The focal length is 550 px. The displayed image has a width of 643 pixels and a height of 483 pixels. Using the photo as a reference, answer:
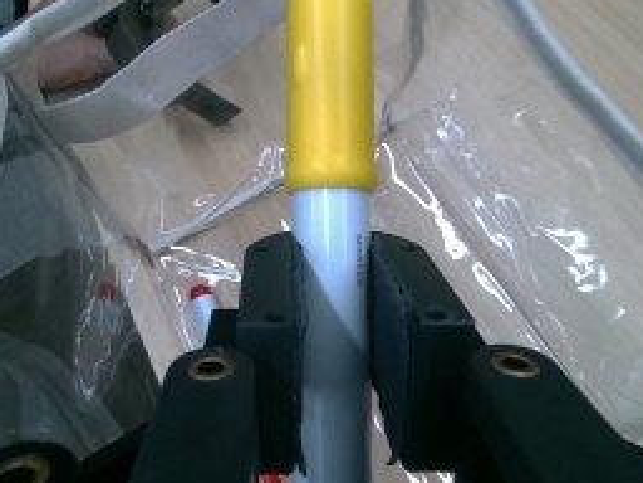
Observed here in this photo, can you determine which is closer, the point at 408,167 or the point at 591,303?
the point at 591,303

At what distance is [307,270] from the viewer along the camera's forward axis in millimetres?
107

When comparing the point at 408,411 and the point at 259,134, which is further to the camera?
the point at 259,134

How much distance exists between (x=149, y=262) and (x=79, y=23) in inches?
8.02

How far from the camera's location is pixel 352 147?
0.366 ft

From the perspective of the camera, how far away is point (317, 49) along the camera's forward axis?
0.114 m

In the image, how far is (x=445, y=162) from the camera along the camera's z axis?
15.12 inches

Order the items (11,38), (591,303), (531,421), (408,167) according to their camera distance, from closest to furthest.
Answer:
(531,421), (11,38), (591,303), (408,167)

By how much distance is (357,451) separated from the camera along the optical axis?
0.314ft

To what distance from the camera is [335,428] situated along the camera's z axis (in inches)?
3.75

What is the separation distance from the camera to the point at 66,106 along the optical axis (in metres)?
0.196

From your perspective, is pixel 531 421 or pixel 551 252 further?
pixel 551 252

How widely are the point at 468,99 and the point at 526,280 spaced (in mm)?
141

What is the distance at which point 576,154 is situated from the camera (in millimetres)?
384

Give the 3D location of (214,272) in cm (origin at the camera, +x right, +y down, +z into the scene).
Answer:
(-7.0, 2.1, 35.5)

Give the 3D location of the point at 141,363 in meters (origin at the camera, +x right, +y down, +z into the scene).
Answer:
(-0.116, 0.079, 0.346)

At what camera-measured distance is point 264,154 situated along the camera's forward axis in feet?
1.282

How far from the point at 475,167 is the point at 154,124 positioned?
235 millimetres

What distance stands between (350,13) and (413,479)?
0.857 feet

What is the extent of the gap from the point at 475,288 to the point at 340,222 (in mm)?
259

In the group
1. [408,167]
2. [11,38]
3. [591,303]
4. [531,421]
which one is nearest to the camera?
[531,421]

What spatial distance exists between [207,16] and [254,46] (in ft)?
0.680

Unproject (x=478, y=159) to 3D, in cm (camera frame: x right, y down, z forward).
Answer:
(10.8, -5.6, 38.4)
